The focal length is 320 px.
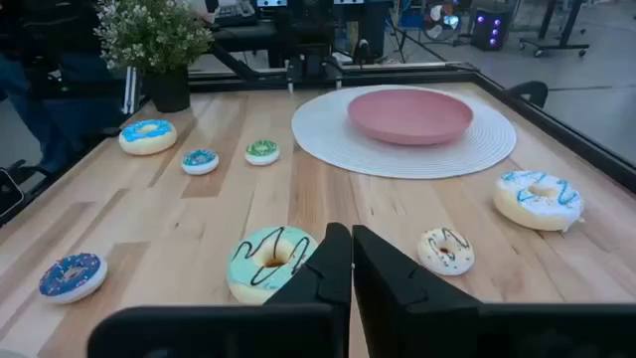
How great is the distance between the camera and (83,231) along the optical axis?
34.4 cm

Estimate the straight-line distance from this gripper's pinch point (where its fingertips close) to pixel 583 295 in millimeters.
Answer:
268

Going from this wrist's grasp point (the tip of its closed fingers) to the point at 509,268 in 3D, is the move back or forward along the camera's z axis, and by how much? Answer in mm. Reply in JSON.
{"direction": "forward", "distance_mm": 178}

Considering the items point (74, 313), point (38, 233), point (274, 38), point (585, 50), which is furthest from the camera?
point (585, 50)

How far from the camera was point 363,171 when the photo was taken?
16.75 inches

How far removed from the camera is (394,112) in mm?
560

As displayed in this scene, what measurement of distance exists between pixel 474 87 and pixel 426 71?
0.383ft

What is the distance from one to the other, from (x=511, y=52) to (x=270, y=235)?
173.50 inches

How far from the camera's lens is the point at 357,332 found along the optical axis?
242mm

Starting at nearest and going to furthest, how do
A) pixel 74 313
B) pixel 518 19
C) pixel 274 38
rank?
pixel 74 313 < pixel 274 38 < pixel 518 19

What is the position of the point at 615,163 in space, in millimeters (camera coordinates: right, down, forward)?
(368, -21, 395)

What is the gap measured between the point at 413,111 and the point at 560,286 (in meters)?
0.359

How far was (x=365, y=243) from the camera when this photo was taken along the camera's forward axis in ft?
0.291

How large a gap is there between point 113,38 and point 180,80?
122mm

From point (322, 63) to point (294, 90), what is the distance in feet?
0.283

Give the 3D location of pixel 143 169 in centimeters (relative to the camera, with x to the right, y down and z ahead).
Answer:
(-24.5, -1.6, 44.8)

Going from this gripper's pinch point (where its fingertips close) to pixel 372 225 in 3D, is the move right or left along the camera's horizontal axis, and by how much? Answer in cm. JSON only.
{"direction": "right", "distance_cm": 4.6}

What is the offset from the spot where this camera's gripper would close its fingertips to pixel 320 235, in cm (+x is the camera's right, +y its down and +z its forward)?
(-0.9, 3.7, 22.1)

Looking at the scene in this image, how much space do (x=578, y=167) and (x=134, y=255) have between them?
0.540 m

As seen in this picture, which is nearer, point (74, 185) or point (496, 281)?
point (496, 281)

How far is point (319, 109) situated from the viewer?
0.603m

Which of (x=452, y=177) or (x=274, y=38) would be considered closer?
(x=452, y=177)

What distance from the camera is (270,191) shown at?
396 millimetres

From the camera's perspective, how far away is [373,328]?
0.078m

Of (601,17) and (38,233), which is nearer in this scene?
(38,233)

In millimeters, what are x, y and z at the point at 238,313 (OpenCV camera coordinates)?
(-9, 14, 35)

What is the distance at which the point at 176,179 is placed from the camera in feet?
1.399
